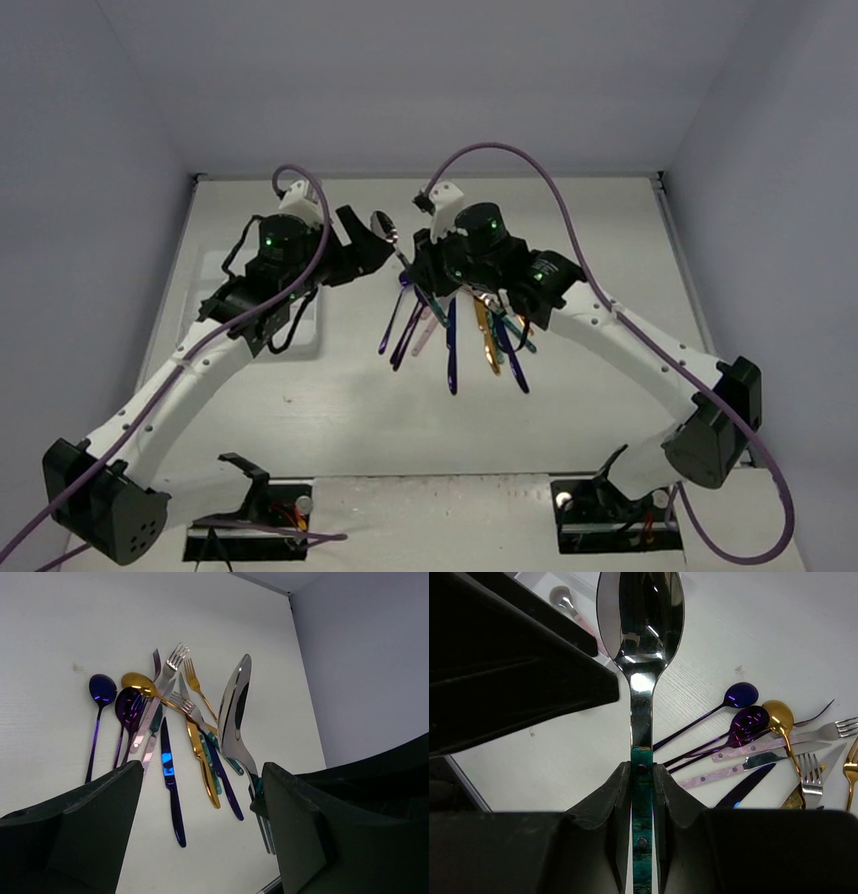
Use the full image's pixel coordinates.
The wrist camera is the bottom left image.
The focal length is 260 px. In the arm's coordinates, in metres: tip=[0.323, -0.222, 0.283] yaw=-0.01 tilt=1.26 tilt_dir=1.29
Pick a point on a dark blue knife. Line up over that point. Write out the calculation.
Dark blue knife: pixel (168, 774)
Spot straight below the gripper: (80, 791)
Offset right in the picture ≈ 0.127 m
Offset up in the picture ≈ 0.035 m
Picture right, in the arm's axes = (cos(yaw), sin(yaw)) = (cos(-0.01), sin(-0.01)) = (1.000, -0.010)
Picture up, in the arm's axes = (-sin(yaw), cos(yaw)) = (0.010, 1.000)
Move = offset right × picture right + offset up × picture up = 0.127 × (1.000, -0.010) + 0.035 × (0.010, 1.000) = (0.127, 0.034) m
Goal = tip + move = (0.323, -0.222) + (0.127, 0.034) = (0.450, -0.188) m
Length of the move = √(0.127² + 0.034²) = 0.131 m
Lined up already (within 0.02 m)? 0.131 ≥ 0.02, so no
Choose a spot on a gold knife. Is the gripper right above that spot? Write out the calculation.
Gold knife: pixel (202, 763)
Spot straight below the gripper: (80, 791)
Offset right in the picture ≈ 0.192 m
Offset up in the picture ≈ 0.060 m
Picture right, in the arm's axes = (cos(yaw), sin(yaw)) = (cos(-0.01), sin(-0.01)) = (1.000, -0.010)
Picture up, in the arm's axes = (-sin(yaw), cos(yaw)) = (0.010, 1.000)
Move = offset right × picture right + offset up × picture up = 0.192 × (1.000, -0.010) + 0.060 × (0.010, 1.000) = (0.193, 0.058) m
Goal = tip + move = (0.323, -0.222) + (0.193, 0.058) = (0.516, -0.164) m
Length of the move = √(0.193² + 0.058²) = 0.202 m
Lined up (within 0.02 m)? 0.202 ≥ 0.02, so no
